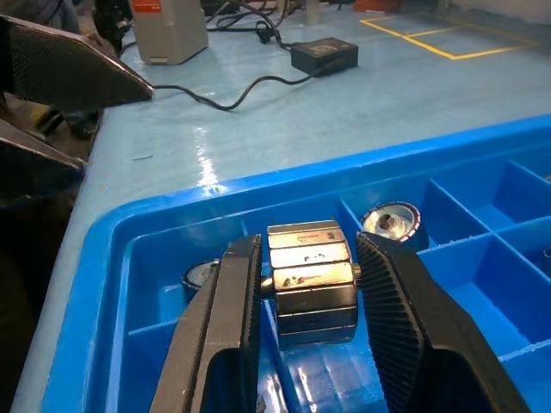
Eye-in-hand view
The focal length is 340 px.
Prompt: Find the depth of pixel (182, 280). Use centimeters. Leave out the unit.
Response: 16.6

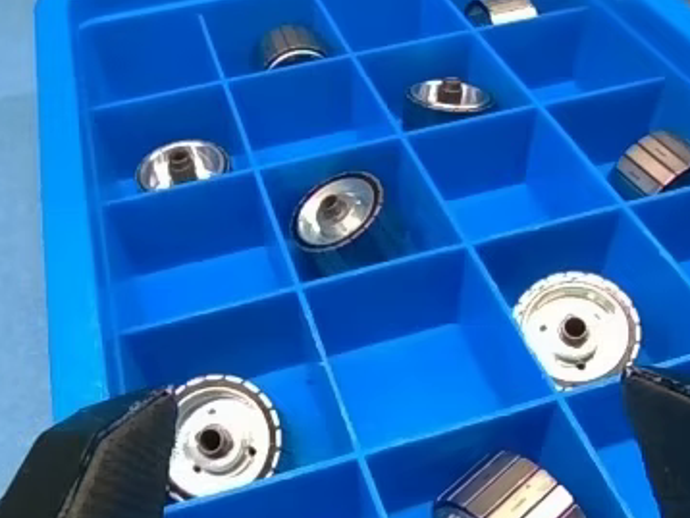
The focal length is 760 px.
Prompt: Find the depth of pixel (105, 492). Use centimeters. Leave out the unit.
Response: 7.5

